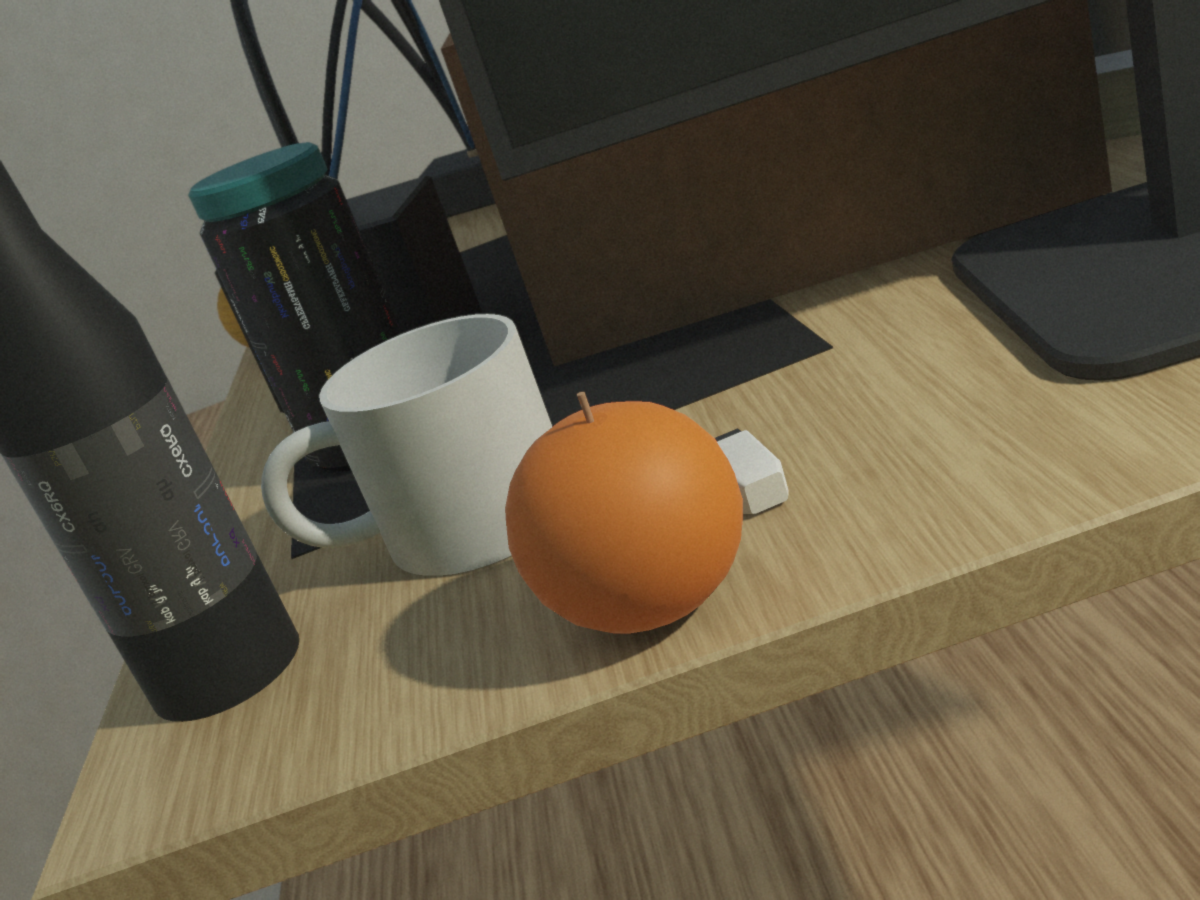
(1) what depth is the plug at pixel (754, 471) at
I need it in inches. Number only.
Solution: 17.6
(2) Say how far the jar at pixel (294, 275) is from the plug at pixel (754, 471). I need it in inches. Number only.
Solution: 9.5
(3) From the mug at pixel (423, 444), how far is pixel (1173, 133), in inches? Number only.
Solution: 13.2
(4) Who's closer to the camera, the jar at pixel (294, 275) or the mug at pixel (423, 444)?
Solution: mug
